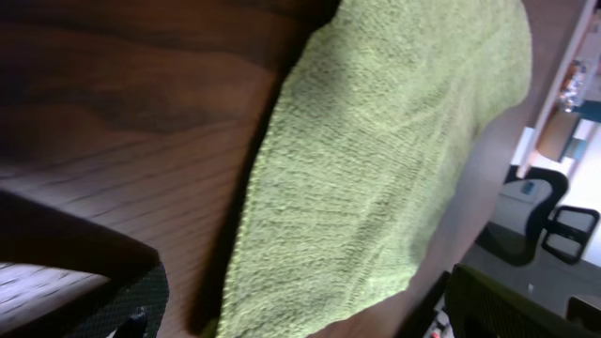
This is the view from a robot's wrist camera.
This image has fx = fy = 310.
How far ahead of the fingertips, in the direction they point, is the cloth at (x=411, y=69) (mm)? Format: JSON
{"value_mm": 94}

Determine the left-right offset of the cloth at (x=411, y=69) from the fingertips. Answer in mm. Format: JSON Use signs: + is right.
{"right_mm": 57}

